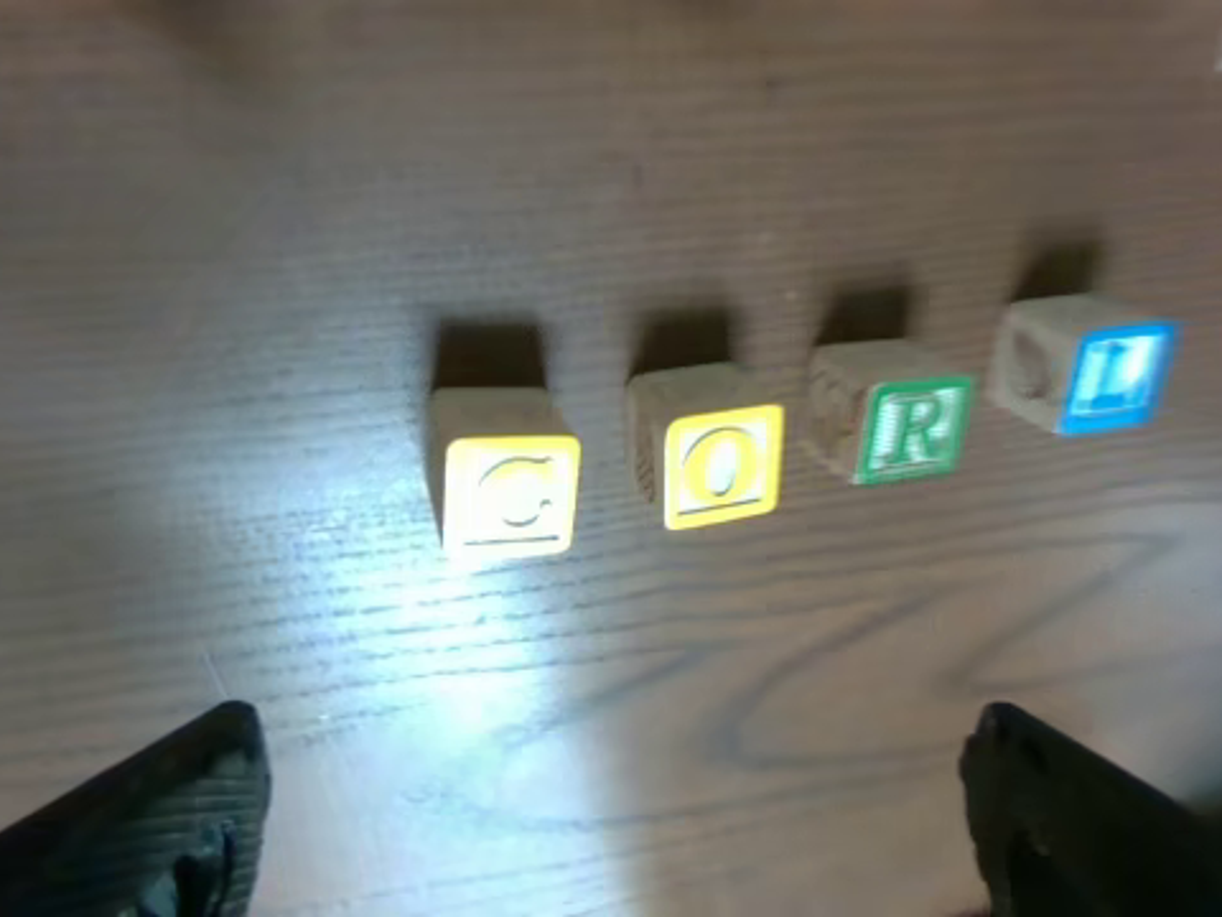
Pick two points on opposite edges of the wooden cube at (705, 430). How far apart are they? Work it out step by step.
True size: about 3.9 cm
Edge pixels: (701, 368), (712, 523)
Size in the image = sqrt((712 - 701)^2 + (523 - 368)^2) = 155 px
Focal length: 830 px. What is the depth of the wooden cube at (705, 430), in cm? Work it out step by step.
Depth = focal length * true size / size in the image = 830 * 3.9 / 155 = 20.9 cm
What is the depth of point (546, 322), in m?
0.20
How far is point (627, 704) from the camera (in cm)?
26.2
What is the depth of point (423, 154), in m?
0.18
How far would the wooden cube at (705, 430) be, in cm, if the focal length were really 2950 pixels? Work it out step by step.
Depth = focal length * true size / size in the image = 2950 * 3.9 / 155 = 74.2 cm
